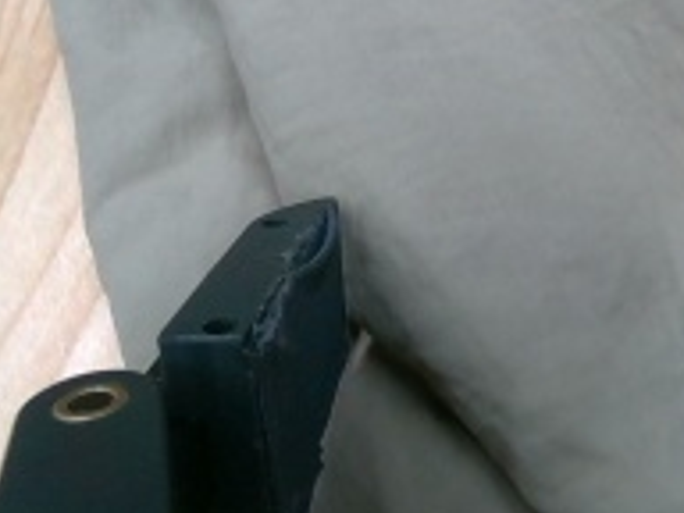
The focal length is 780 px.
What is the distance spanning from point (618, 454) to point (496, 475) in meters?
0.015

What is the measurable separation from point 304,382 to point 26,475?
0.029 metres

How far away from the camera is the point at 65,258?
13.5cm

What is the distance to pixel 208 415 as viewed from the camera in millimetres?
76

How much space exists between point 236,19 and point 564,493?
0.298 ft

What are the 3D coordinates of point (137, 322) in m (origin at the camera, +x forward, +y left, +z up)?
(0.111, 0.027, -0.009)

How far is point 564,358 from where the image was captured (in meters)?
0.093

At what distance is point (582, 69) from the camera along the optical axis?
119mm

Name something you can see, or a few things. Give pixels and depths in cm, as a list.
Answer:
- shorts [578, 65]: 11.9 cm

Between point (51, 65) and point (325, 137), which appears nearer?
point (325, 137)

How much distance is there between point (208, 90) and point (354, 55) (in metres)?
0.024

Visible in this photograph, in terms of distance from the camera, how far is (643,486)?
84 millimetres

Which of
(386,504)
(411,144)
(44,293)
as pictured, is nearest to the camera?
(386,504)

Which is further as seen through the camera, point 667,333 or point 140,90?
point 140,90

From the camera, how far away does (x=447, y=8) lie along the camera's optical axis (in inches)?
5.02

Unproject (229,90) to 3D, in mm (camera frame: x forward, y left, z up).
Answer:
(128, 17, 26)

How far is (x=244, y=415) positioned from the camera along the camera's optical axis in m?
0.075

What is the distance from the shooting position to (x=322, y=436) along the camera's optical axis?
9.8 centimetres
